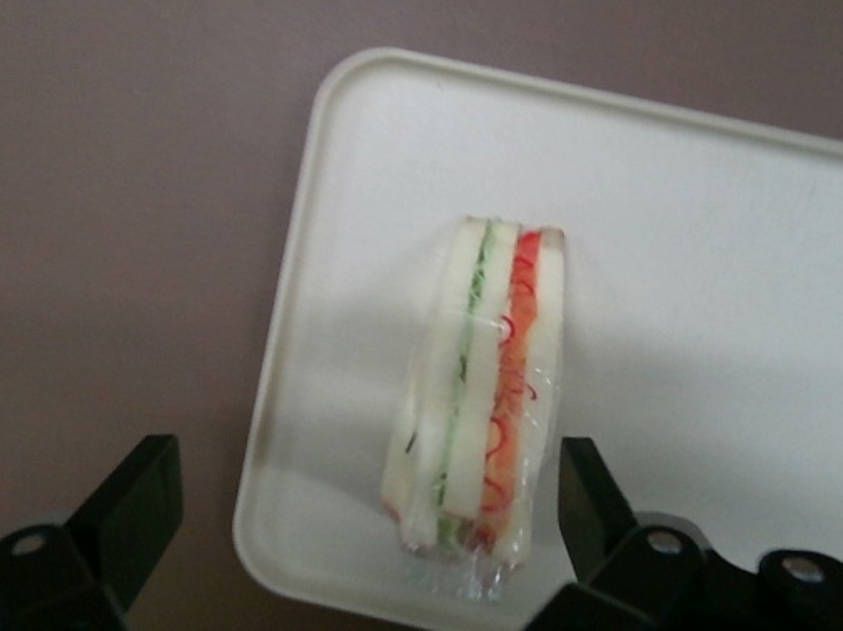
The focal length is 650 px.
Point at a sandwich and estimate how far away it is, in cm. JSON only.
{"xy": [481, 389], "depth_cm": 25.1}
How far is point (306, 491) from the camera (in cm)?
31.5
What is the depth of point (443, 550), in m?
0.247
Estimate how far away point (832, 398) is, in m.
0.301
